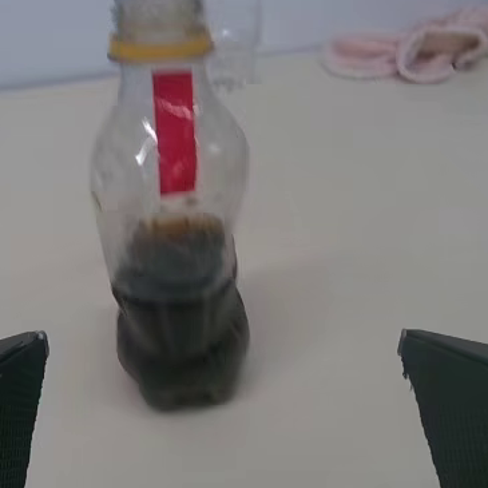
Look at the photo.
Input: Compute the depth of the bottle in camera coordinates. Use inches. A rough figure will do.
Output: From the lens, the bottle is about 8 inches away.
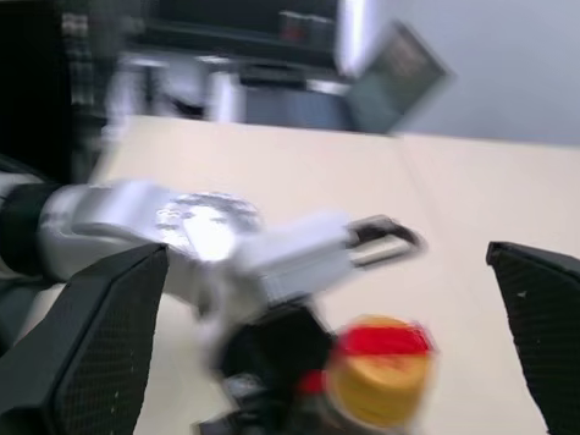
Input: Compute the depth of the yellow cap in camera coordinates. Use inches. A rough figure will do.
Output: From the lens, the yellow cap is about 6 inches away.
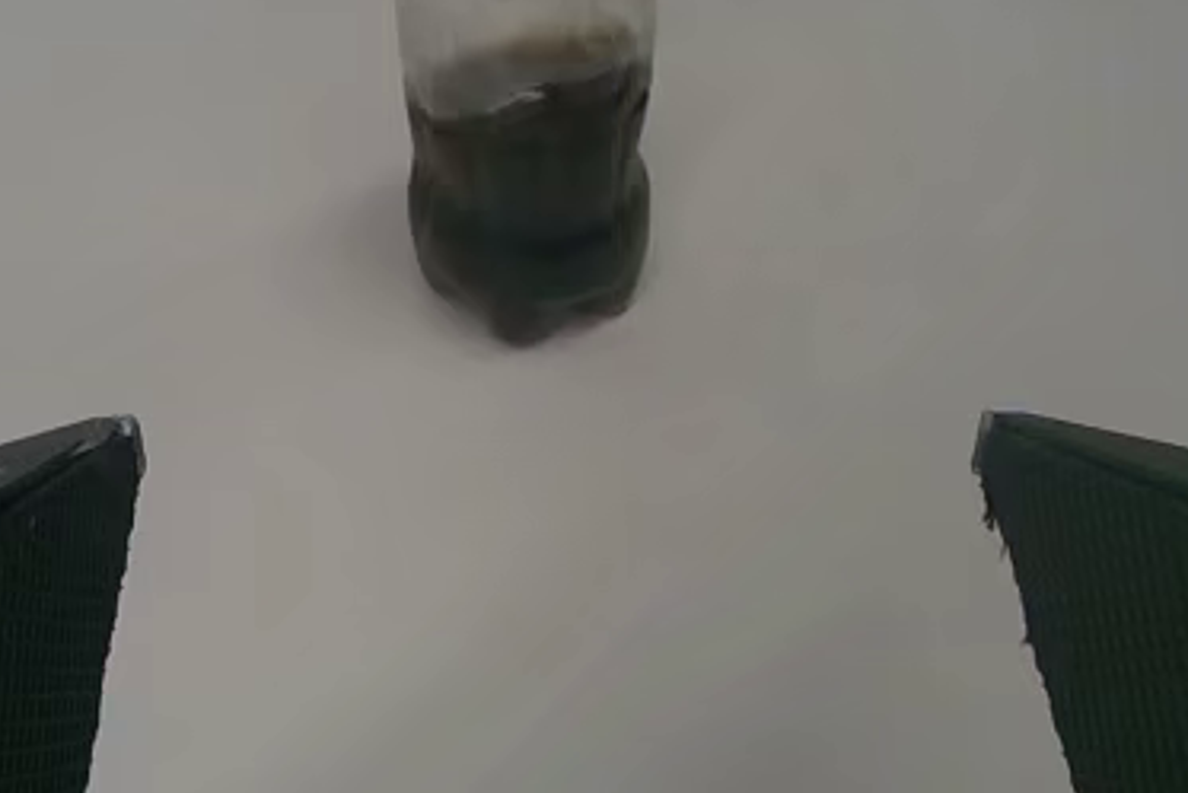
Input: Compute the depth of the dark drink in camera coordinates. Use inches. A rough figure will do.
Output: From the lens, the dark drink is about 11 inches away.
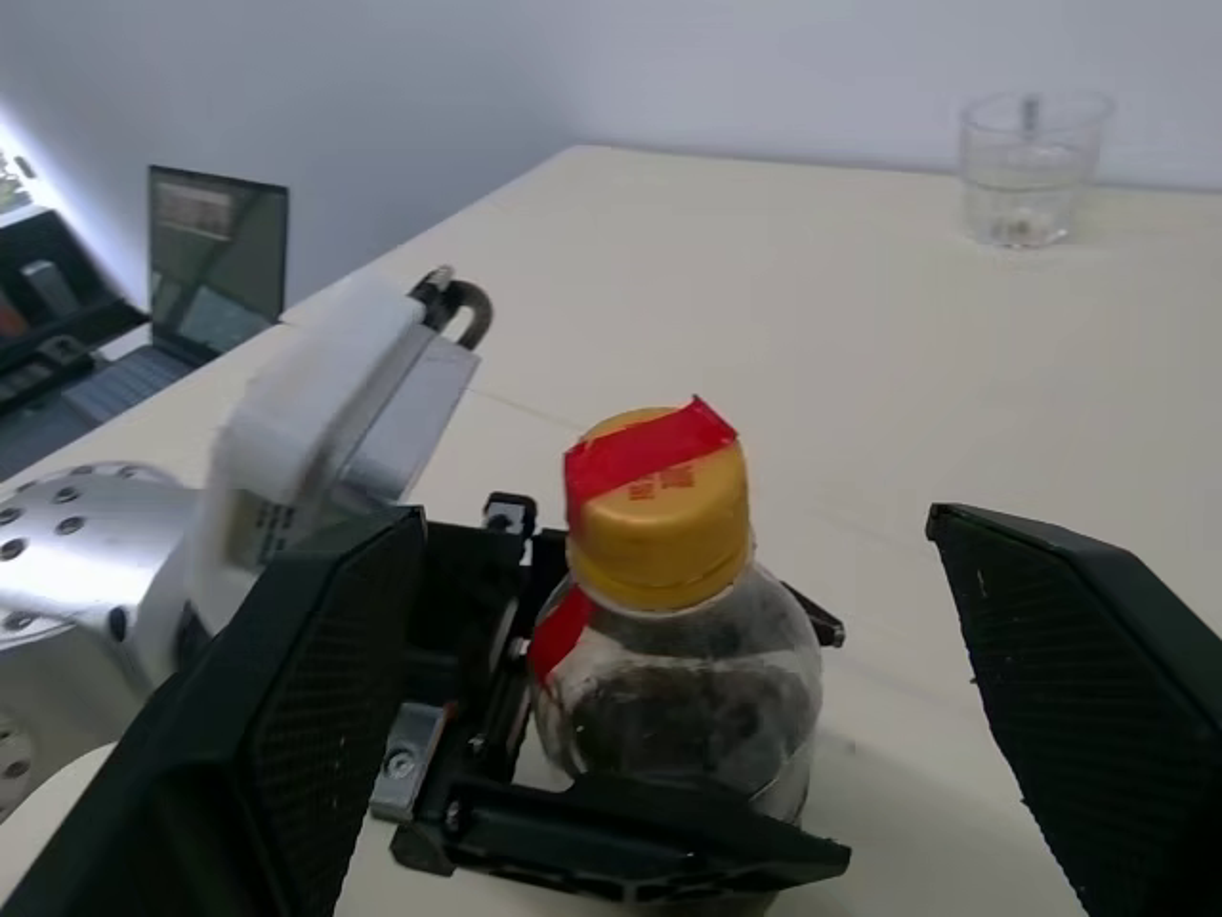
Input: Compute the depth of the red strip near 604,463 in camera coordinates. Use inches. A rough figure will do.
Output: From the lens, the red strip near 604,463 is about 5 inches away.
